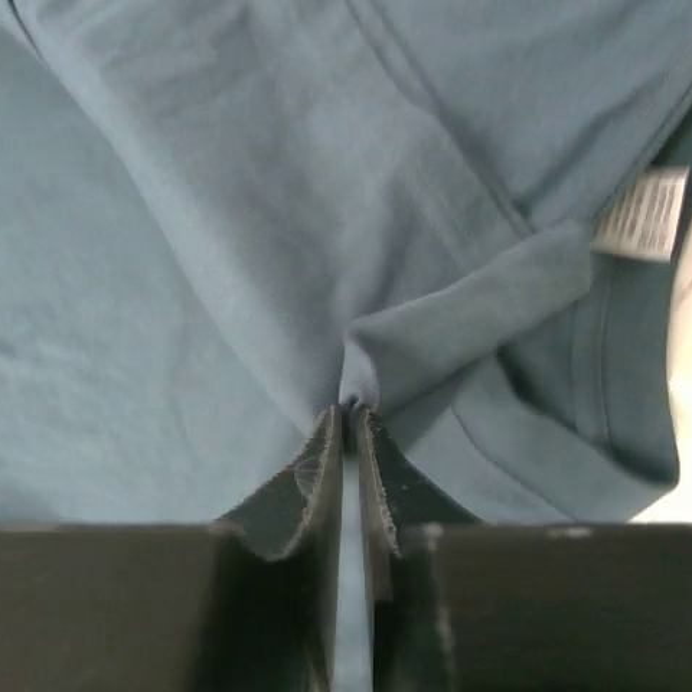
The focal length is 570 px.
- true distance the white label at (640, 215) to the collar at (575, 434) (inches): 3.1
